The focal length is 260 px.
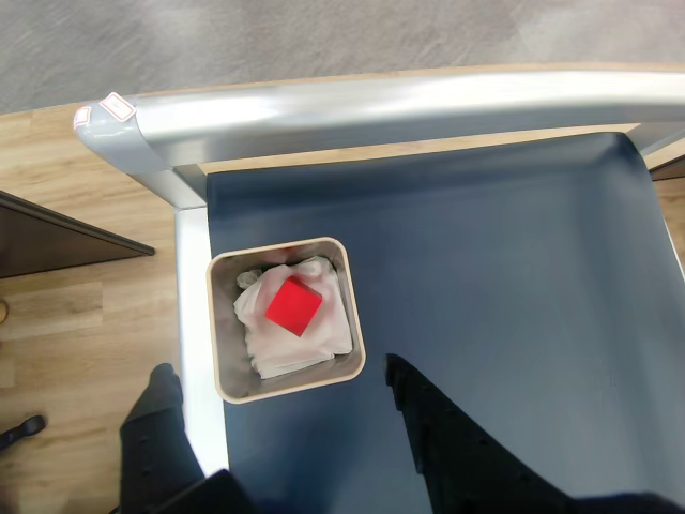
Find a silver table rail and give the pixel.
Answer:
(375, 107)

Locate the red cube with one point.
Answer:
(293, 305)

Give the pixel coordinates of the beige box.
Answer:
[353,332]

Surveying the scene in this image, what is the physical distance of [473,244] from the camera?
0.222 metres

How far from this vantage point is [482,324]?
0.212 meters

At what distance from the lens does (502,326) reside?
212 millimetres
